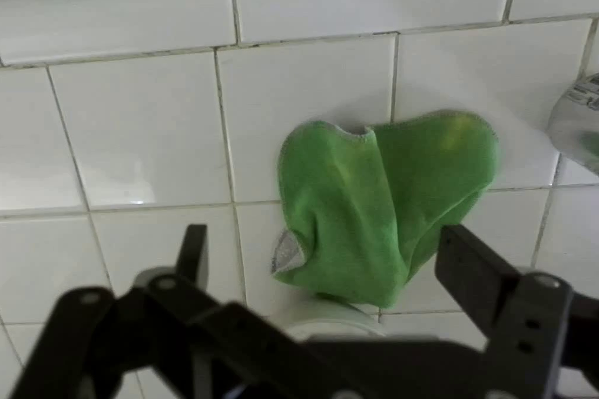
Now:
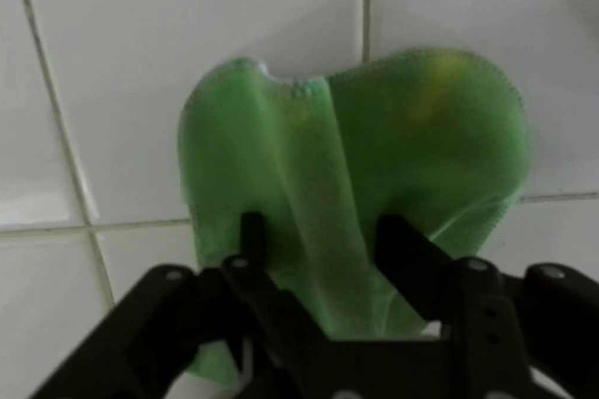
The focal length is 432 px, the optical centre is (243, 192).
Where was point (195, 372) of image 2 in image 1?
[292, 282]
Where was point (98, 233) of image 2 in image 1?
[237, 207]
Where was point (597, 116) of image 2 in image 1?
[512, 147]
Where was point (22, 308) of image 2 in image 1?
hidden
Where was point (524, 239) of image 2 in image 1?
[476, 211]
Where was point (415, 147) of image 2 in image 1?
[416, 163]
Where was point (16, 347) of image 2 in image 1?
hidden
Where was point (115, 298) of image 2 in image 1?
[241, 243]
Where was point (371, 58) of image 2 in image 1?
[395, 117]
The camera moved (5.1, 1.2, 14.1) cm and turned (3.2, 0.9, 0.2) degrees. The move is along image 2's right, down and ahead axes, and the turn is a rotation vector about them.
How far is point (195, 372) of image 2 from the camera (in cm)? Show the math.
Match in image 1: (292, 282)
Lens distortion: small
Without the rotation = (292, 282) rotated by (-3.2, -0.9, -0.2) degrees = (286, 307)
Disparity in x = 286 − 195 = 91 px
Pixels from centre = 286 − 243 = 43 px
Depth = (focal length × move right − pixels from centre × move ahead) / disparity = (432 × 5.1 − 43 × 14.1) / 91 = (2203.2 − 606.3) / 91 = 1596.9 / 91 = 17.5 cm
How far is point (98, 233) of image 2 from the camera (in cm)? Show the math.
Match in image 1: (237, 207)
Lens distortion: small
Without the rotation = (237, 207) rotated by (-3.2, -0.9, -0.2) degrees = (230, 231)
Disparity in x = 230 − 98 = 132 px
Pixels from centre = 230 − 243 = -13 px
Depth = (focal length × move right − pixels from centre × move ahead) / disparity = (432 × 5.1 − (-13) × 14.1) / 132 = (2203.2 − (-183.3)) / 132 = 2386.5 / 132 = 18.1 cm
